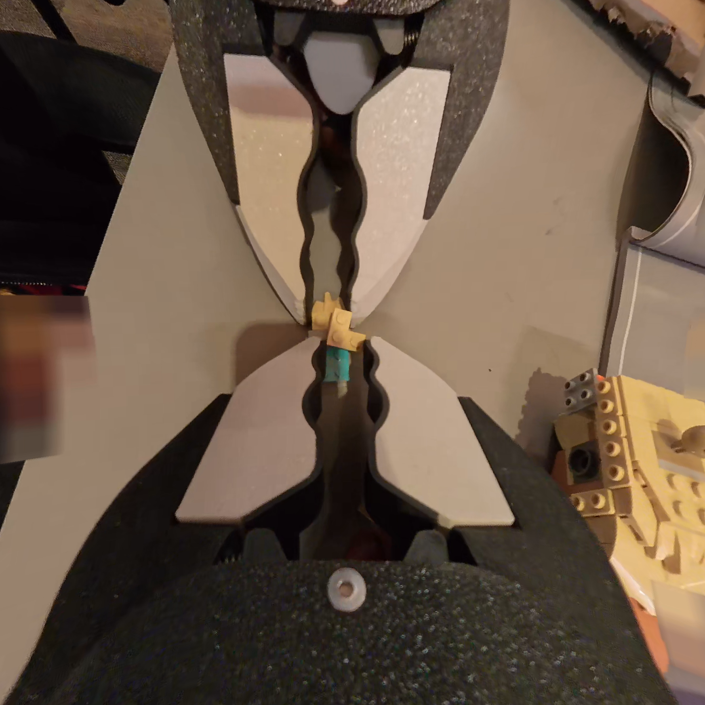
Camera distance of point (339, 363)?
About 147mm

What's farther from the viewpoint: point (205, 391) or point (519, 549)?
Point (205, 391)

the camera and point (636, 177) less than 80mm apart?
Nope

